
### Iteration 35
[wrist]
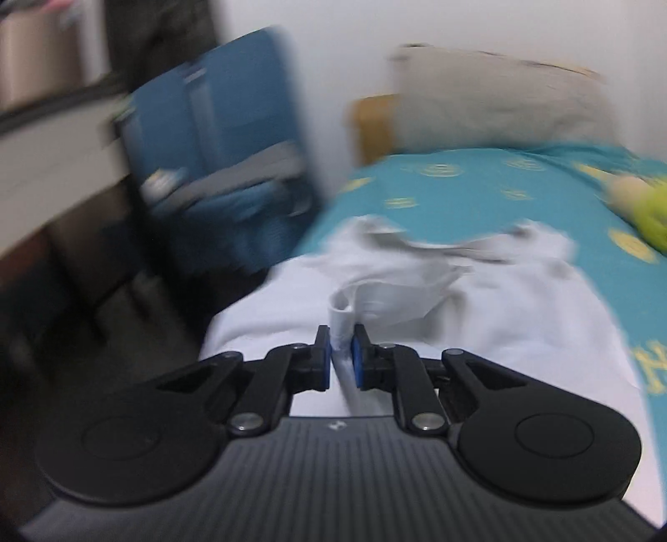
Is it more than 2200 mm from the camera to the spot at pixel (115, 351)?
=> No.
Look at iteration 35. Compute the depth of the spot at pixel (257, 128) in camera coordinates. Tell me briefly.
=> It's 1020 mm away.

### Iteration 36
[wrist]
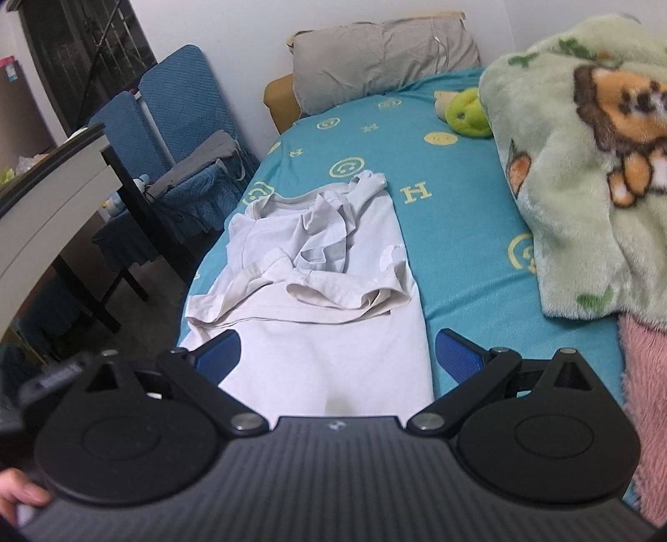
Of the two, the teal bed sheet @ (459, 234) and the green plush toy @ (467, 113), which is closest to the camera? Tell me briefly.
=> Looks like the teal bed sheet.
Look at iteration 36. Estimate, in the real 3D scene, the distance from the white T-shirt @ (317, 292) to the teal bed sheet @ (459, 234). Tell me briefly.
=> Close to 184 mm.

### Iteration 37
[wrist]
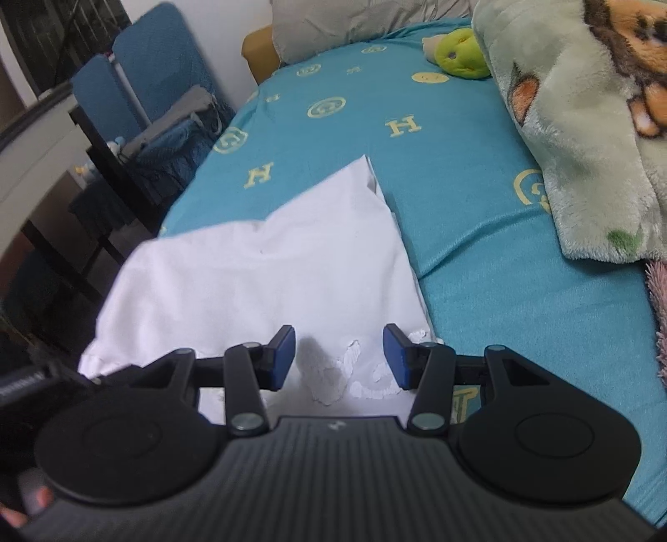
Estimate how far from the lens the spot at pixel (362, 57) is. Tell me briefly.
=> 706 mm, roughly.
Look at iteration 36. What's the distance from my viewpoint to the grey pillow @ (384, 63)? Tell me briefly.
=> Looks like 893 mm.
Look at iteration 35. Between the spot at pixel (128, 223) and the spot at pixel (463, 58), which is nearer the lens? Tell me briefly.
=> I'd say the spot at pixel (128, 223).
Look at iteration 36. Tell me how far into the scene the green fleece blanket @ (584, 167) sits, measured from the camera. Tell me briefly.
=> It's roughly 202 mm from the lens.
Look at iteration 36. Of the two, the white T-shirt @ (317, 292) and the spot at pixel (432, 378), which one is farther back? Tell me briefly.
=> That's the white T-shirt @ (317, 292).
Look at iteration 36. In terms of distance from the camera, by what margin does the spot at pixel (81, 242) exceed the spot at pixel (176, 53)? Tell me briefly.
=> Approximately 263 mm.
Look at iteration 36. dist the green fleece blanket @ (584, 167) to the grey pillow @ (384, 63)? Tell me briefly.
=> 905 mm
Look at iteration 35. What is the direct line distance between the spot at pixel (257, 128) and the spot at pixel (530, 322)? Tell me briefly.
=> I'd say 1075 mm.
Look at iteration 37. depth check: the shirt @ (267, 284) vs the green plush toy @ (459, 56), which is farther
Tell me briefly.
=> The green plush toy sits farther back.
